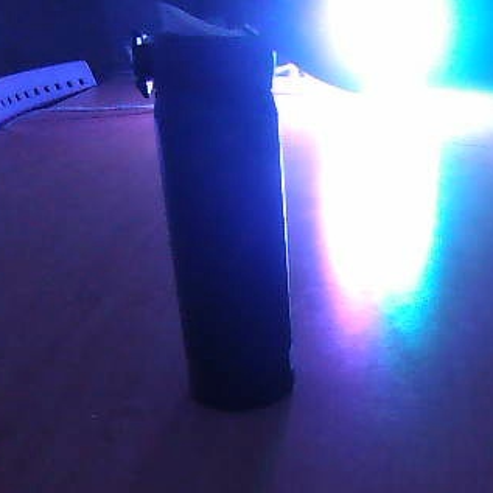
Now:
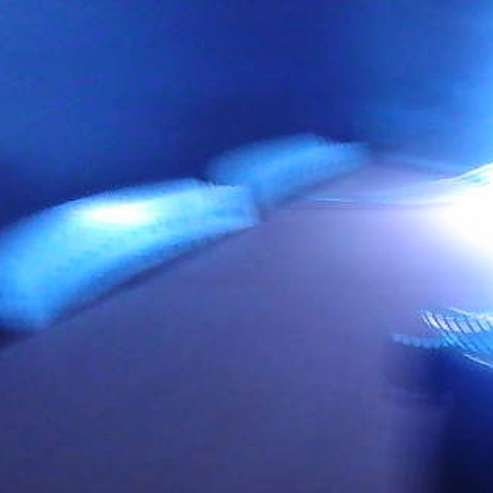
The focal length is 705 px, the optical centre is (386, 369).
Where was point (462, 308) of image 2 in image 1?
hidden
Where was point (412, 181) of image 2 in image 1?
hidden
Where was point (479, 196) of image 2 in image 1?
hidden
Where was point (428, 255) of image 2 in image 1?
hidden
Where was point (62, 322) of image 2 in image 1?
out of view
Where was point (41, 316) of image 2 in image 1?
out of view
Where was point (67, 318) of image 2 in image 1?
out of view
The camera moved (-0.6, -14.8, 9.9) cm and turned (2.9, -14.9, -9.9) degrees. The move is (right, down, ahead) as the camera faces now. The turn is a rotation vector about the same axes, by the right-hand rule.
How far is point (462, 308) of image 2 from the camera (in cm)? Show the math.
Match in image 1: hidden, so can't triangulate
Estimated depth ≈ 88.7 cm
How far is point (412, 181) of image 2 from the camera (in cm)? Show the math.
Match in image 1: hidden, so can't triangulate
Estimated depth ≈ 157.5 cm
